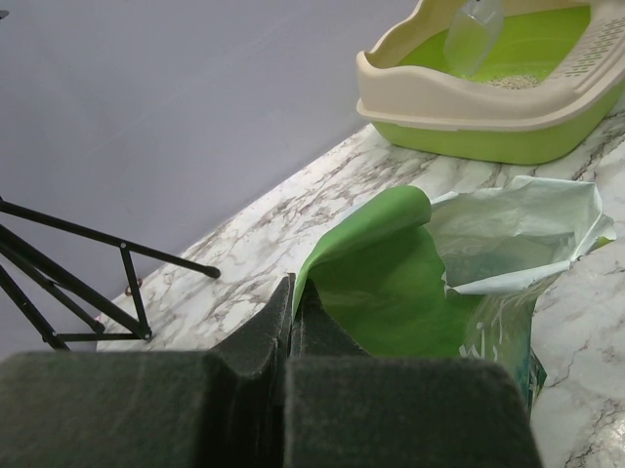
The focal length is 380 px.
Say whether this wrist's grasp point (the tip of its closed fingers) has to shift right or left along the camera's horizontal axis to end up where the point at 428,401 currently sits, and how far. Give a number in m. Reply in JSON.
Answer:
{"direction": "right", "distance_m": 0.016}

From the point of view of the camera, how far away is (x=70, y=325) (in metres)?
0.684

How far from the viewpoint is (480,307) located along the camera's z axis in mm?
171

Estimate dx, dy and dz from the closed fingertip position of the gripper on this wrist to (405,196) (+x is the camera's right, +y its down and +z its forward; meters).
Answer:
(0.036, -0.033, -0.024)

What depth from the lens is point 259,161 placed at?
0.730 metres

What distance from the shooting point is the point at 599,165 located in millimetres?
439

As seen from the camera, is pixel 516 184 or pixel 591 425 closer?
pixel 516 184

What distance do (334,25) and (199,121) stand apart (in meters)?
0.284

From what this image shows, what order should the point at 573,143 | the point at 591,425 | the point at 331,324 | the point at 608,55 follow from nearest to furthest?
the point at 331,324 < the point at 591,425 < the point at 608,55 < the point at 573,143

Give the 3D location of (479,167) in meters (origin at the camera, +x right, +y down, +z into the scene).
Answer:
(0.228, -0.099, 0.528)

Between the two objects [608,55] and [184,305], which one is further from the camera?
[184,305]

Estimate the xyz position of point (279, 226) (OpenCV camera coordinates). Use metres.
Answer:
(-0.060, -0.021, 0.655)

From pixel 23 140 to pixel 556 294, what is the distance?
0.736 meters

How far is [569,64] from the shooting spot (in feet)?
1.452

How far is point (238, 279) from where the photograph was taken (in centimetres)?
61.1

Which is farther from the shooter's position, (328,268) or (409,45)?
(409,45)

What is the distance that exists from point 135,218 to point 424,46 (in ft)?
2.010

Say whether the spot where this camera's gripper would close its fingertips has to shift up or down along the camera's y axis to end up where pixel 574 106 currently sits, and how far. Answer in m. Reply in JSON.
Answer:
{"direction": "up", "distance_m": 0.158}

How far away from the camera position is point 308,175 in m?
0.732

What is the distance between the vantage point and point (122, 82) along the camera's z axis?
583 mm

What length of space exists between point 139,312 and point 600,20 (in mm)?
738

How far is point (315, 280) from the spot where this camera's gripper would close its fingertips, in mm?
14

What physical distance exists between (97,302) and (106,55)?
1.190ft

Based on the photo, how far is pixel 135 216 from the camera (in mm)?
701

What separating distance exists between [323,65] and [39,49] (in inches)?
16.95

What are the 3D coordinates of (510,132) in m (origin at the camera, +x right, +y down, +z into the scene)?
(0.227, -0.124, 0.441)

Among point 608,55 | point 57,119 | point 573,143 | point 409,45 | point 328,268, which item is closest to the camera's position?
point 328,268
